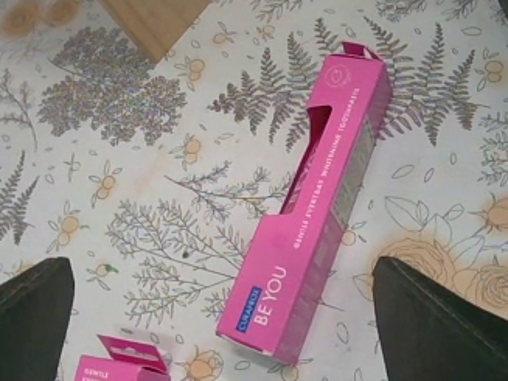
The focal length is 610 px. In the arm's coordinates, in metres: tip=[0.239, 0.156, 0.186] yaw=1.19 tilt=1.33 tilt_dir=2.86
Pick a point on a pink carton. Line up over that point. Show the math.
Pink carton: pixel (272, 304)
Where the gripper would land: (355, 376)
Gap right in the picture ≈ -0.029 m
Gap up in the picture ≈ 0.029 m
Picture right, in the arm's axes = (cos(yaw), sin(yaw)) = (cos(1.19), sin(1.19)) = (0.372, 0.928)
Picture up, in the arm's axes = (-sin(yaw), cos(yaw)) = (-0.928, 0.372)
Move = gap right × picture right + gap up × picture up = -0.029 × (0.372, 0.928) + 0.029 × (-0.928, 0.372) = (-0.038, -0.016) m
Goal = tip + move = (0.239, 0.156) + (-0.038, -0.016) = (0.201, 0.140) m
Distance to move = √((-0.038)² + (-0.016)²) = 0.041 m
Lined up to begin with (within 0.02 m)? 0.041 ≥ 0.02, so no
